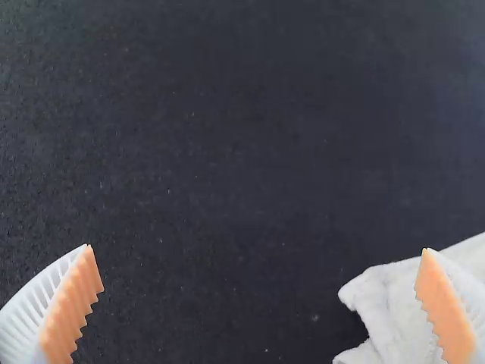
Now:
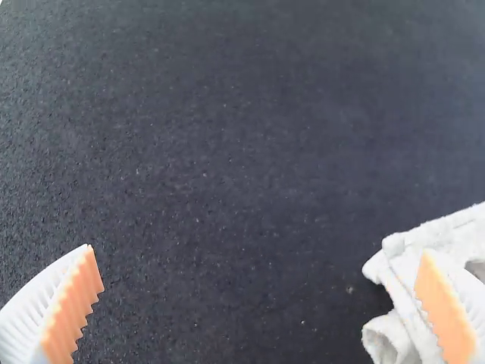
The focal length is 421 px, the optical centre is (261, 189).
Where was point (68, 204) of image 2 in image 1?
[32, 217]
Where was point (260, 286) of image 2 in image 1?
[224, 311]
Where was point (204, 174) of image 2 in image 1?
[169, 191]
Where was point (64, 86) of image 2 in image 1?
[31, 87]
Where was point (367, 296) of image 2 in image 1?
[333, 325]
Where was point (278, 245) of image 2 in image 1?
[243, 269]
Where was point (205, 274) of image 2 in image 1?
[169, 297]
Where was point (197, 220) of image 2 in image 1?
[161, 240]
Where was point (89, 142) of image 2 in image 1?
[53, 150]
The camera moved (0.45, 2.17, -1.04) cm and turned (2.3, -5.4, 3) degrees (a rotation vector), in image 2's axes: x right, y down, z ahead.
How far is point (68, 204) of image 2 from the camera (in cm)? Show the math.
In image 1: (32, 217)
Lens distortion: too large to triangulate
Depth ≈ 22.1 cm
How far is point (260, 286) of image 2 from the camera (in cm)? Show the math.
In image 1: (224, 311)
Lens distortion: too large to triangulate
Depth ≈ 22.5 cm
